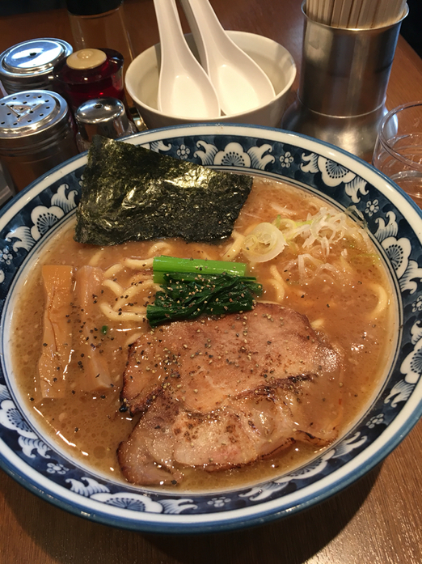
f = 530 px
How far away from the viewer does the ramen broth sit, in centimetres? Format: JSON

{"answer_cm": 29.4}

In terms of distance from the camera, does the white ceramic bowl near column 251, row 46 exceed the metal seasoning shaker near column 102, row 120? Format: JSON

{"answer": true}

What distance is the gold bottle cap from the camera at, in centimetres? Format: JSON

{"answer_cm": 35.3}

